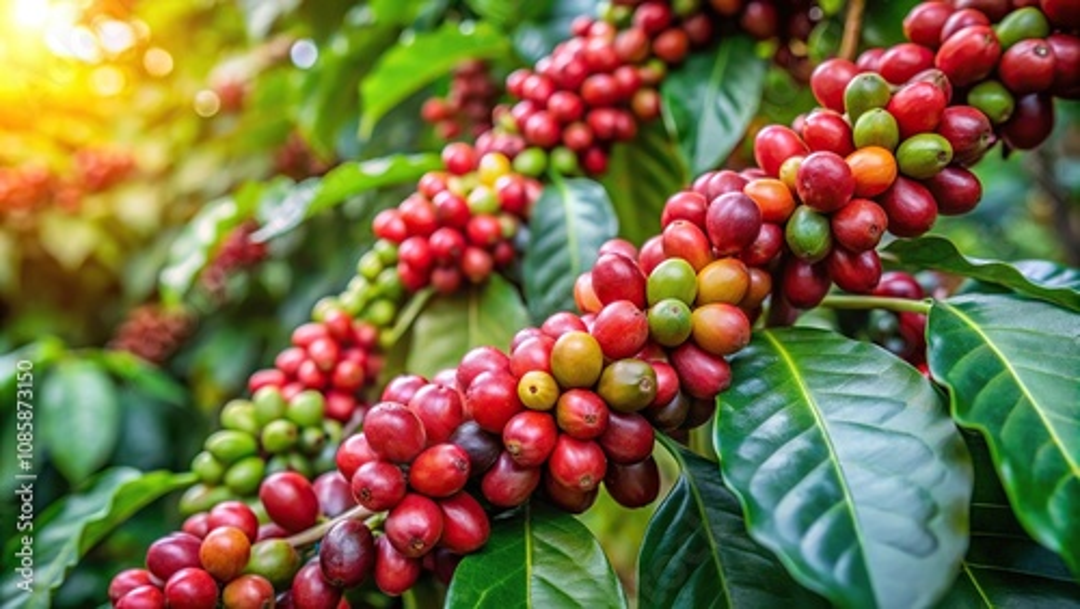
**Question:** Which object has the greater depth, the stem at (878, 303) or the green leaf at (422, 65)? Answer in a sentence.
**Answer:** The green leaf is further away.

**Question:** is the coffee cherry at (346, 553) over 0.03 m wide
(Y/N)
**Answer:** N

